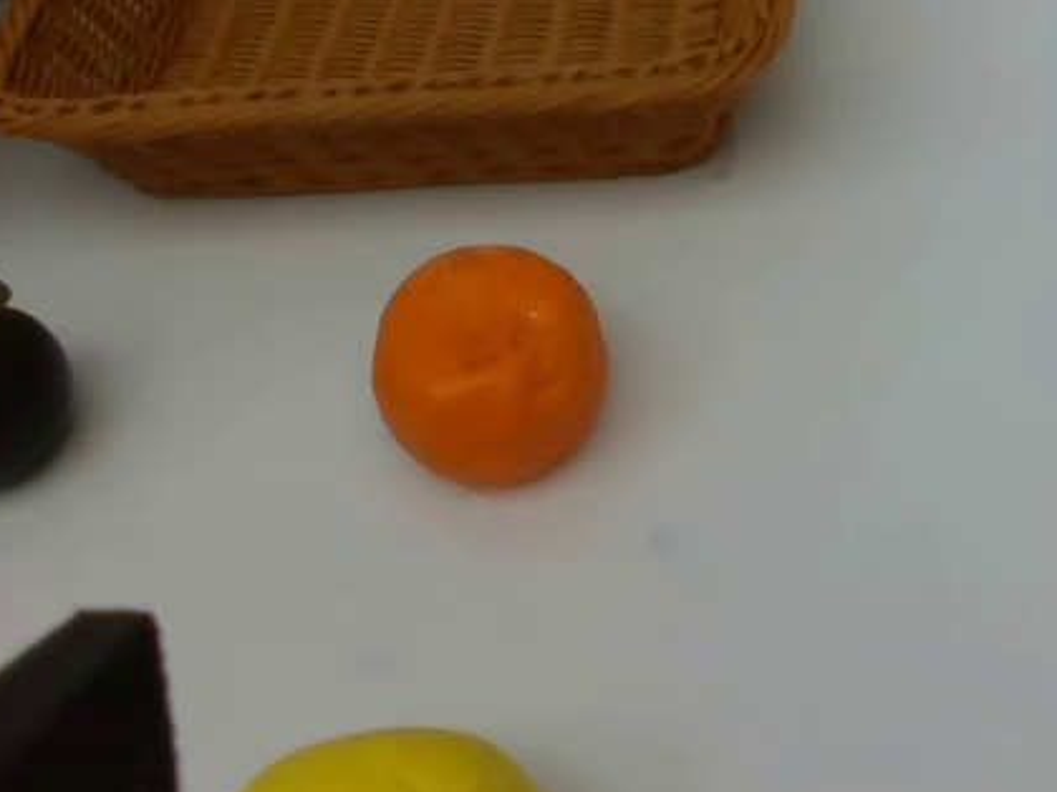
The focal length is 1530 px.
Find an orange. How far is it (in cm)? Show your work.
Position in the image: (488, 356)
Opposite edges: (489, 245), (489, 488)
Apparent span = 488 - 245 = 243 px
True span ≈ 7.4 cm
Distance = focal length × true span / apparent span = 1530 × 7.4 / 243 = 46.6 cm
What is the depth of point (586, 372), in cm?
45.9
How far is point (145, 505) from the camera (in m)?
0.484
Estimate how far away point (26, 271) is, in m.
0.564
